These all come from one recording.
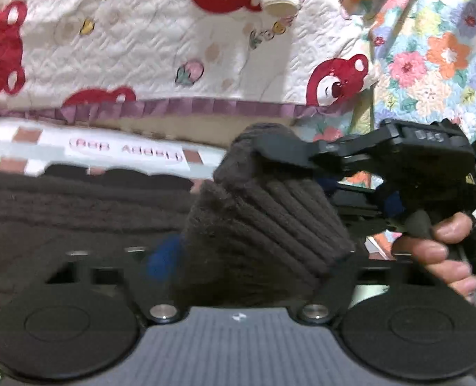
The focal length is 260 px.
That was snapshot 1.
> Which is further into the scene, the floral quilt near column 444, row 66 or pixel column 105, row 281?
The floral quilt near column 444, row 66
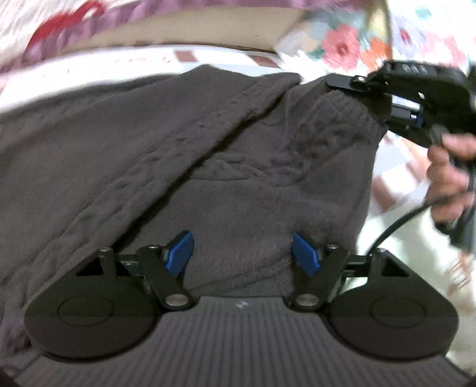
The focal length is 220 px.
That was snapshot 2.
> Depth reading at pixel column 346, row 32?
501 millimetres
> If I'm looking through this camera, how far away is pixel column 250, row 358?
41 millimetres
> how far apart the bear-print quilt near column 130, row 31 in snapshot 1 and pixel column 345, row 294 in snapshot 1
633 millimetres
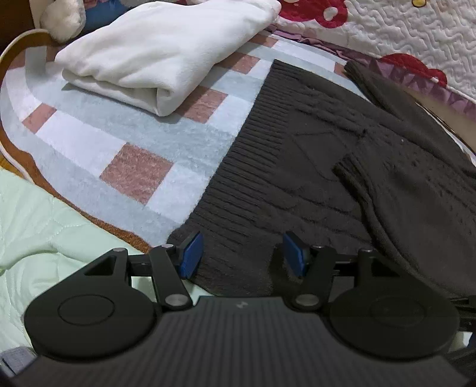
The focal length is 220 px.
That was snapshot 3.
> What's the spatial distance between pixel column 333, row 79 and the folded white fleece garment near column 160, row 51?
308 millimetres
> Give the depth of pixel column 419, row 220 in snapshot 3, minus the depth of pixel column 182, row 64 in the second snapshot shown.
-153 millimetres
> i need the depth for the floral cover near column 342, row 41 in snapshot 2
528 millimetres
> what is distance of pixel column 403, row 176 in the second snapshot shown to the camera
378 millimetres
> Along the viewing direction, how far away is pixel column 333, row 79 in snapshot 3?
363 millimetres
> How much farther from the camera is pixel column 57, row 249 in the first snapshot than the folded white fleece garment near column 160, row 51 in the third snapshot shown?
84 millimetres
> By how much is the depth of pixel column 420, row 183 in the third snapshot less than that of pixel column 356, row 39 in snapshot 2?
293 millimetres
